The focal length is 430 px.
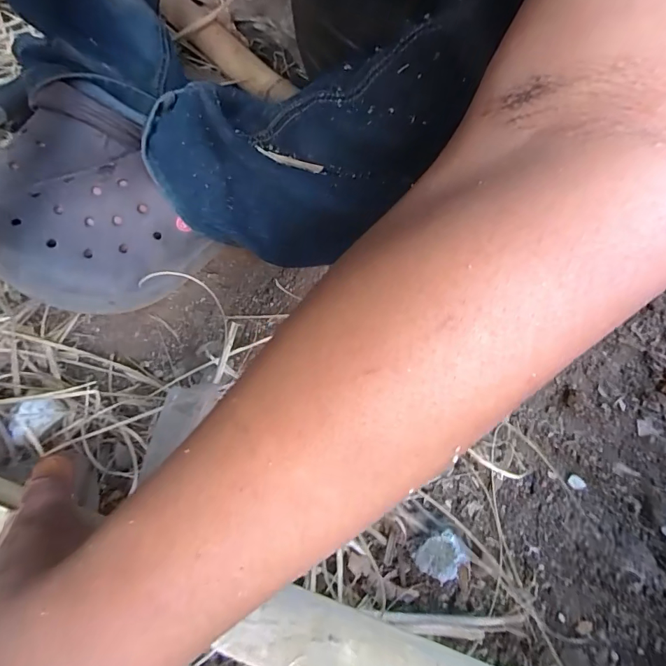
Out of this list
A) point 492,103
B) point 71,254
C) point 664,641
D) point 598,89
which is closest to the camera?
point 598,89

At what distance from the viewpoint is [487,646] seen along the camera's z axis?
244mm

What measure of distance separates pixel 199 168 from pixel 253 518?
0.265 m

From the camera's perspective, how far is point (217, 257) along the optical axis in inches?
15.46

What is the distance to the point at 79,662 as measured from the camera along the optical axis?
124mm

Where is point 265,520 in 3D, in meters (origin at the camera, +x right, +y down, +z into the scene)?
(-0.018, 0.051, 0.115)

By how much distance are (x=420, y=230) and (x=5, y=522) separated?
24.0 centimetres

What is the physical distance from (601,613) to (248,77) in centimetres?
57.0

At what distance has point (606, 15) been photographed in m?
0.097

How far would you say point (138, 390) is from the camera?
328mm

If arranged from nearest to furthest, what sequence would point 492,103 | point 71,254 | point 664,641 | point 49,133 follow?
point 492,103, point 664,641, point 71,254, point 49,133

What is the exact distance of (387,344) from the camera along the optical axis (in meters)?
0.101

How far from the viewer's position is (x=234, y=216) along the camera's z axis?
0.316 metres

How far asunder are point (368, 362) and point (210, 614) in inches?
3.55

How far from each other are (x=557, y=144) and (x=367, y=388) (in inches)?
2.94

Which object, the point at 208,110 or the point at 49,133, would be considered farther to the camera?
the point at 49,133

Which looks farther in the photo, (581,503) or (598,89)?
(581,503)

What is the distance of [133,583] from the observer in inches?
4.81

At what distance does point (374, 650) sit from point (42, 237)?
32.1 cm

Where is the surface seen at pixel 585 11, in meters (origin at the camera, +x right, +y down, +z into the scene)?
(0.059, -0.076, 0.100)

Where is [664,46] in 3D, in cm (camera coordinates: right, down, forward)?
(7.0, -6.1, 9.0)

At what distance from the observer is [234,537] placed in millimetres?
117

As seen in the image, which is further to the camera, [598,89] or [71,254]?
[71,254]
